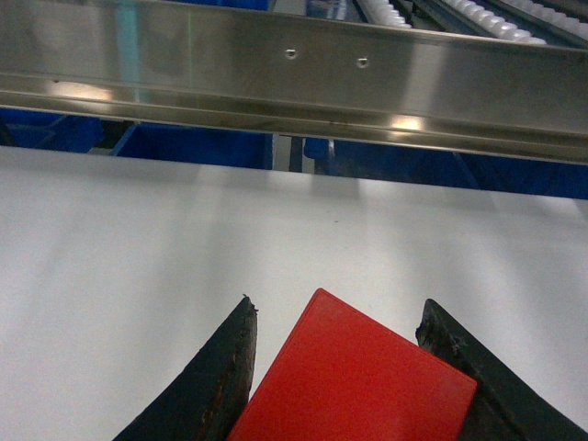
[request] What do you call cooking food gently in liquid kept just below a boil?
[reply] Simmering
[request] Report the depth value at the brushed stainless steel rail @ (x=294, y=74). Report lengths in inches. Answer in a sentence.
[reply] From the lens, the brushed stainless steel rail @ (x=294, y=74) is about 12.0 inches away.
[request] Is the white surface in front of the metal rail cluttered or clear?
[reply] It is clear, with nothing lying on it.
[request] Estimate the camera's range to pixel (x=28, y=280). Report lengths in inches. Answer in a sentence.
[reply] The depth of pixel (x=28, y=280) is 12.7 inches.
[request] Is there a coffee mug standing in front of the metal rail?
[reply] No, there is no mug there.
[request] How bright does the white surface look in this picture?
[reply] Fairly bright, with soft reflections
[request] Where along the depth axis is the point @ (x=354, y=377), counting from the camera, in inches? Answer in a sentence.
[reply] Relative to the camera, the point @ (x=354, y=377) sits at a depth of 2.7 inches.
